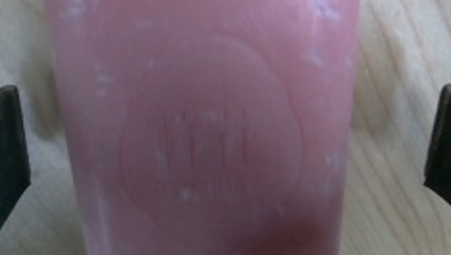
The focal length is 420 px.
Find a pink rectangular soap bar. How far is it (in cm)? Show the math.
Position in the image: (205, 109)
Edge pixels: (65, 115), (352, 99)
Apparent size = sqrt((352 - 65)^2 + (115 - 99)^2) = 287 px
Physical size: about 4.7 cm
Distance = focal length * physical size / apparent size = 420 * 4.7 / 287 = 6.9 cm
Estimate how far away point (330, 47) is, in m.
0.06
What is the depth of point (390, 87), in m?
0.10
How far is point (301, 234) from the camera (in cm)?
7.8
